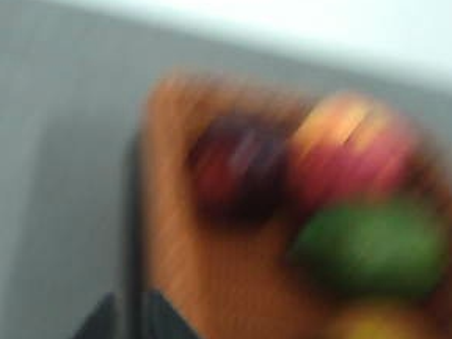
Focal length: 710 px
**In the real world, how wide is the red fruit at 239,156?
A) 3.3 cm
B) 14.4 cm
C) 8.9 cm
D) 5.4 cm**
D) 5.4 cm

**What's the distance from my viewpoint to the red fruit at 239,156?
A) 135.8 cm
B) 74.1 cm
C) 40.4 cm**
C) 40.4 cm

